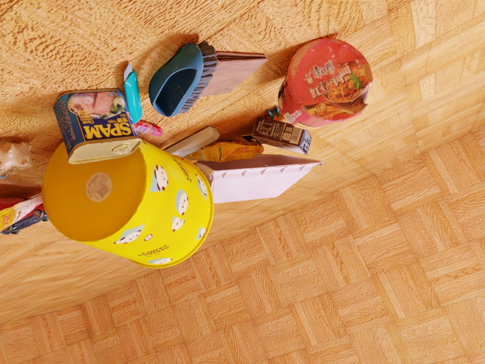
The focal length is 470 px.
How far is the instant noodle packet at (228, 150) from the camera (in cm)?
101.2
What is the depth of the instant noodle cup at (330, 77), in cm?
78.3
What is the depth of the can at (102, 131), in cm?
64.6
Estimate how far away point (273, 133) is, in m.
0.992
